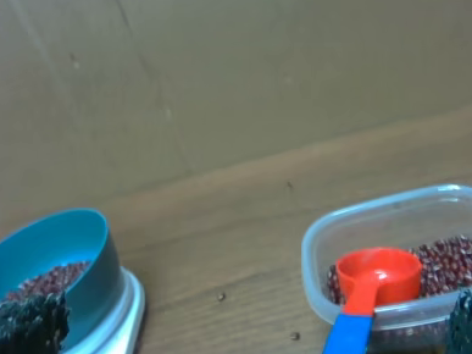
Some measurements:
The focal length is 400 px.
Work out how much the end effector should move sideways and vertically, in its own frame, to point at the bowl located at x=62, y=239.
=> The in-plane displacement from the gripper axis to the bowl located at x=62, y=239 amounts to 225 mm left and 185 mm down.
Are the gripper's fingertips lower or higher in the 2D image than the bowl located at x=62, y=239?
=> The gripper's fingertips are lower in the 2D image.
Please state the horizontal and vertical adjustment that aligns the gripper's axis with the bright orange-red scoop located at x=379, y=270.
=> To center the bright orange-red scoop located at x=379, y=270 on the tool axis, the gripper moves 100 mm right and 141 mm down.
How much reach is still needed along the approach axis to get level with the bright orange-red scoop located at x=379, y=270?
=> 195 mm along the approach axis.
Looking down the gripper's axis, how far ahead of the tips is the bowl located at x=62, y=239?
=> The bowl located at x=62, y=239 is 302 mm ahead.
